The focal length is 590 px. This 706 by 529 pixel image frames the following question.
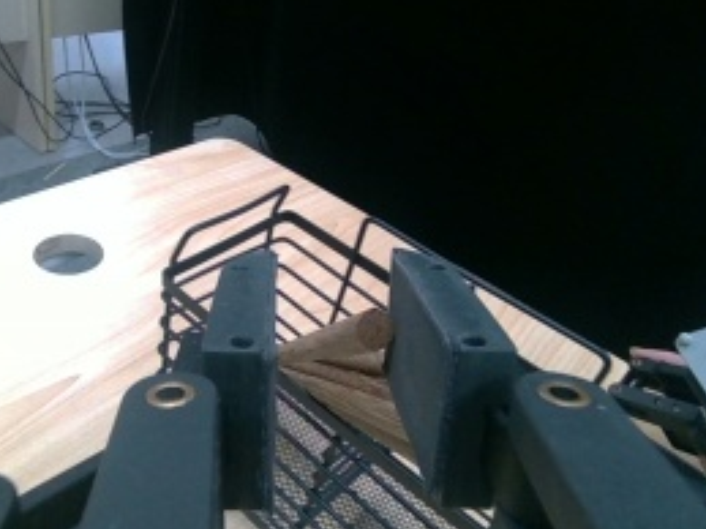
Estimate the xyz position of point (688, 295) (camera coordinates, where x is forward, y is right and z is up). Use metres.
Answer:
(1.142, 0.592, -0.056)

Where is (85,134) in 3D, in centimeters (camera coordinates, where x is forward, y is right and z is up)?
(171.8, -81.8, 39.8)

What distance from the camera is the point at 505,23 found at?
1.156m

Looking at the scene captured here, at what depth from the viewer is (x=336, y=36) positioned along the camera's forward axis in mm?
1397

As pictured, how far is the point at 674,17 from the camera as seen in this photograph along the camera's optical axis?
99.8cm

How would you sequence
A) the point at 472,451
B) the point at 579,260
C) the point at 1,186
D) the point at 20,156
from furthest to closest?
the point at 20,156 → the point at 1,186 → the point at 579,260 → the point at 472,451

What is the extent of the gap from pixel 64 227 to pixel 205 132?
1331 mm

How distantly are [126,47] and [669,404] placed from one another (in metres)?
1.392

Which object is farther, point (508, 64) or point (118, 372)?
point (508, 64)

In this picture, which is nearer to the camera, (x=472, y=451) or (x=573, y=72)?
(x=472, y=451)

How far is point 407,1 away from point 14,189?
1.062 m

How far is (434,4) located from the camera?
1230mm

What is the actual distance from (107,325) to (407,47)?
1092mm

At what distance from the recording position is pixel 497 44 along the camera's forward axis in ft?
3.869

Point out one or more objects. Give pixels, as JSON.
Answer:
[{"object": "brown wooden utensil handle", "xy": [344, 347]}]

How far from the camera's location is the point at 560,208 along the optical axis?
121.7 cm

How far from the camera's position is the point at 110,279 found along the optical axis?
404 millimetres

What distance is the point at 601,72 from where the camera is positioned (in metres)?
1.090
